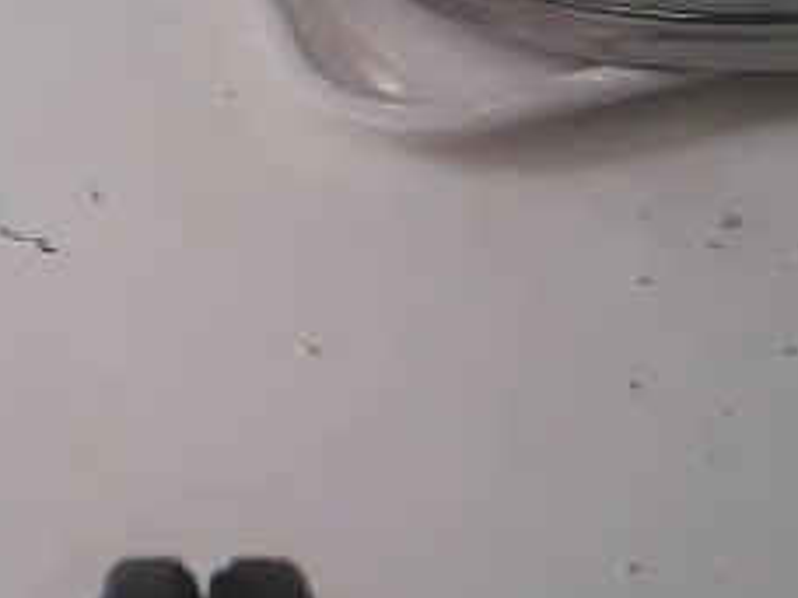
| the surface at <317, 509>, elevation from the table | 0.0 centimeters |
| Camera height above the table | 22.5 centimeters |
